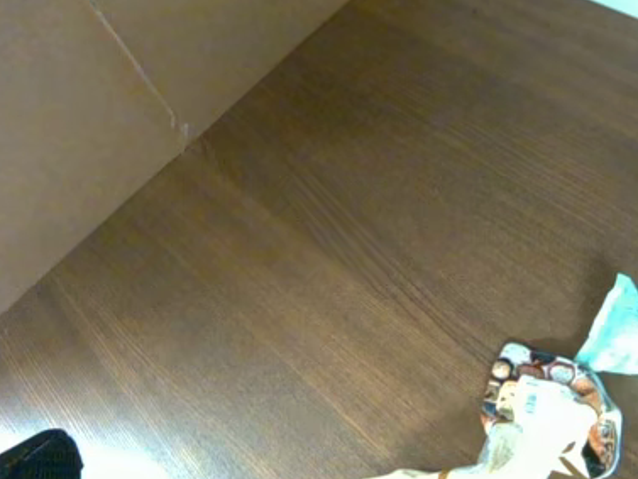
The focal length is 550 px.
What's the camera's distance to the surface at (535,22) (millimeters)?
610mm.
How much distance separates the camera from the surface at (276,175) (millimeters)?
602mm.
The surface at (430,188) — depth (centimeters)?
54.0cm.
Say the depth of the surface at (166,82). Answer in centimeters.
59.8cm.
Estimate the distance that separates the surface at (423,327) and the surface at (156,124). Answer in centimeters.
36.0cm.
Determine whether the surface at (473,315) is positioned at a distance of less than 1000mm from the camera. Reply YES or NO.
YES.
